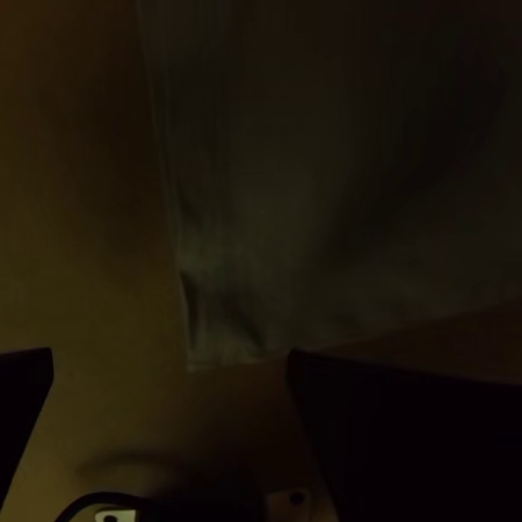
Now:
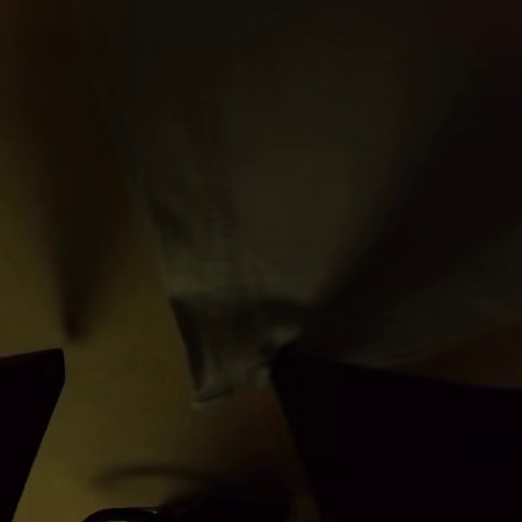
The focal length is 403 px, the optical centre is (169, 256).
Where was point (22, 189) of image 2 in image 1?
[82, 178]
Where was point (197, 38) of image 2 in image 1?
[220, 90]
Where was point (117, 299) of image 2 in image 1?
[139, 273]
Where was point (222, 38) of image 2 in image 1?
[236, 91]
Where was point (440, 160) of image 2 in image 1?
[378, 183]
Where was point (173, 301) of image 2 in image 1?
[182, 274]
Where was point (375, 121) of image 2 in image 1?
[331, 153]
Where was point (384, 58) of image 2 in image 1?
[339, 111]
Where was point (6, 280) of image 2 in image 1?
[50, 251]
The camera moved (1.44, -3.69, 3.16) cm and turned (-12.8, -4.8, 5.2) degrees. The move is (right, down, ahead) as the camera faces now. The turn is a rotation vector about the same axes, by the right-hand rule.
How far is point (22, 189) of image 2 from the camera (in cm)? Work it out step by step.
Same point in image 1: (82, 178)
Lens distortion: too large to triangulate
Depth by eye ≈ 9.5 cm
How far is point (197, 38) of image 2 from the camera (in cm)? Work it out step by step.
Same point in image 1: (220, 90)
Lens distortion: too large to triangulate
Depth by eye ≈ 7.5 cm
